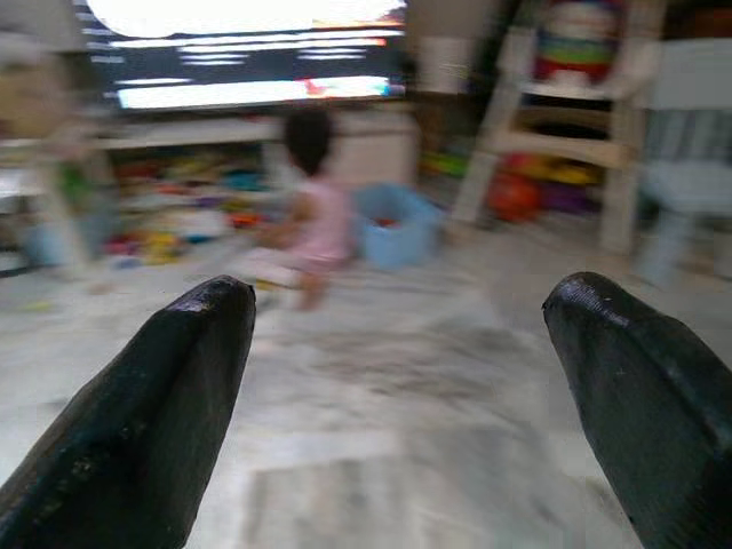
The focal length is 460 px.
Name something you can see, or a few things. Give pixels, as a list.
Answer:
- television (252, 53)

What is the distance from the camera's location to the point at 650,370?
0.069 metres

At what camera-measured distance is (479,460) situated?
0.955m

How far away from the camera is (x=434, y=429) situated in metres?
1.013

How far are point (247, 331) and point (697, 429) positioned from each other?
8.1 centimetres

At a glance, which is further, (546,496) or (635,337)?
(546,496)

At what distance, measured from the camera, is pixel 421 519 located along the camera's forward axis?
867mm

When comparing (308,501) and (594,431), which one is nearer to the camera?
(594,431)

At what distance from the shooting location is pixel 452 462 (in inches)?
37.45

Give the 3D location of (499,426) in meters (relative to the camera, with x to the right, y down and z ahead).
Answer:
(0.294, 0.346, 1.020)

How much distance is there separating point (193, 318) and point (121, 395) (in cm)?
1.8

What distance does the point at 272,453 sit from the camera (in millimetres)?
973

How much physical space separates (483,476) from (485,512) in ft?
0.233

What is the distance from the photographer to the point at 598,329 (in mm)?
82

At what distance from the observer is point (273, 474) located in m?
0.938

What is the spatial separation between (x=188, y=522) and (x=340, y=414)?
1.013m

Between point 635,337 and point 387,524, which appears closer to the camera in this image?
point 635,337

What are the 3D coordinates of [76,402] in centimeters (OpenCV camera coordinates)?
(-3.8, 1.8, 6.1)
